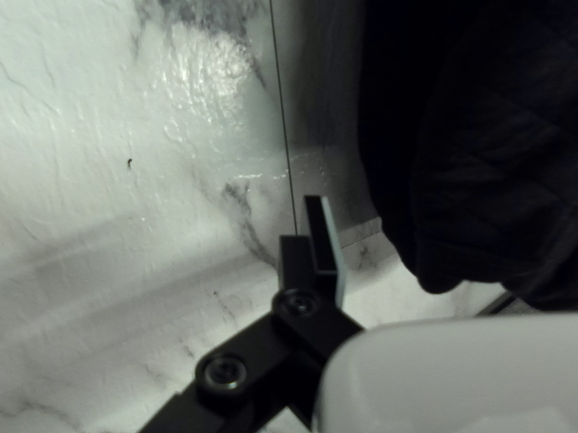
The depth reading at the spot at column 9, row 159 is 0.168 m.
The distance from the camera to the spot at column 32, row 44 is 0.152 m.
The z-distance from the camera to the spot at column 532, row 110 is 0.158 m.
